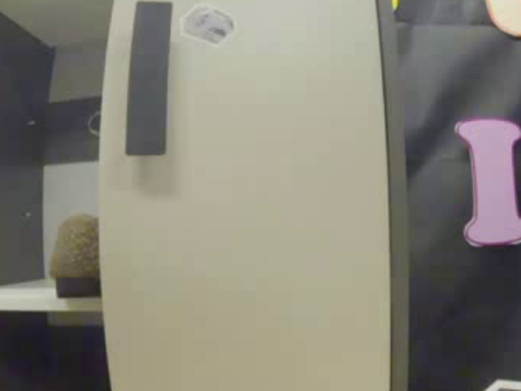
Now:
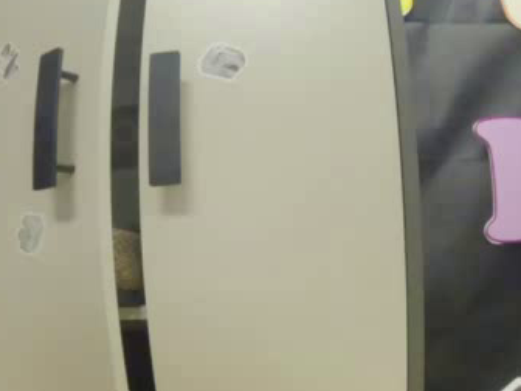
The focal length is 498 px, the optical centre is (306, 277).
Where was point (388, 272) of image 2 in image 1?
[373, 263]
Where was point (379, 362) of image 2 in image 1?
[362, 357]
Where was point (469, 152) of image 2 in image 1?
[450, 153]
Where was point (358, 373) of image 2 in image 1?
[341, 369]
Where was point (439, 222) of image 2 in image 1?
[420, 222]
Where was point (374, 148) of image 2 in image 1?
[361, 135]
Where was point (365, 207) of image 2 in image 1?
[350, 195]
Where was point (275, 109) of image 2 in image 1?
[261, 93]
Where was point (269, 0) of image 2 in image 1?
out of view
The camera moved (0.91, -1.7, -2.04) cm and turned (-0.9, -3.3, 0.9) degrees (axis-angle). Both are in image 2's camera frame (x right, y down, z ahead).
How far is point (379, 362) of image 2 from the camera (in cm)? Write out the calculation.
In image 1: (362, 357)
Lens distortion: too large to triangulate
Depth by eye ~ 47.3 cm
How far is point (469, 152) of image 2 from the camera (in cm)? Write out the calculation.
In image 1: (450, 153)
Lens distortion: too large to triangulate
Depth by eye ~ 96.8 cm
